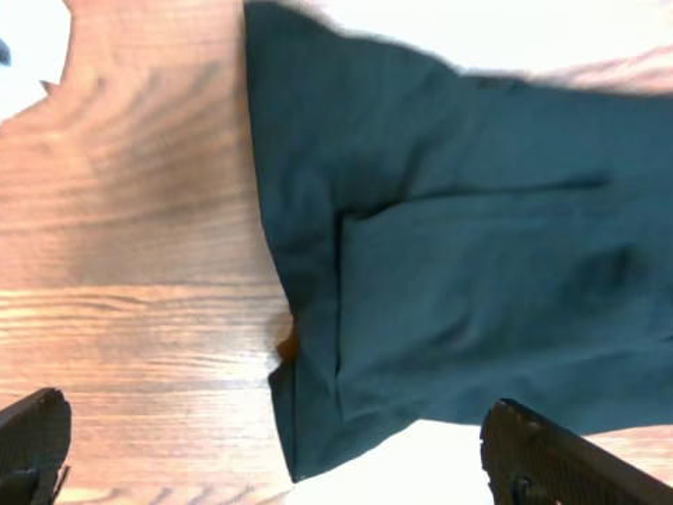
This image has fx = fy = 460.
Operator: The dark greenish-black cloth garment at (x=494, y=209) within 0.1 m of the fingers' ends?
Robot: no
